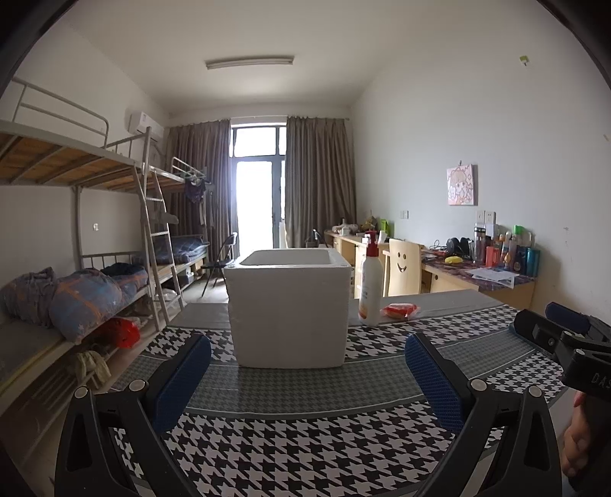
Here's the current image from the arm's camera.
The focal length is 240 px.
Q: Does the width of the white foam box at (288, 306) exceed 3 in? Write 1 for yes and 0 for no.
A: 1
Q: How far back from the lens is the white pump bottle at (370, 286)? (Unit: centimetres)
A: Roughly 46.7 cm.
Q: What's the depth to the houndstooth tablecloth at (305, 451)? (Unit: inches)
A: Roughly 7.4 in.
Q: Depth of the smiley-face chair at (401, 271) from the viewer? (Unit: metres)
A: Roughly 1.364 m.
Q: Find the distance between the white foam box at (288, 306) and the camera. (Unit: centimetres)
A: Roughly 31.5 cm.
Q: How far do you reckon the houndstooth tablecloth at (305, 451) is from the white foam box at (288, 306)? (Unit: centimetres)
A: Roughly 18.9 cm.
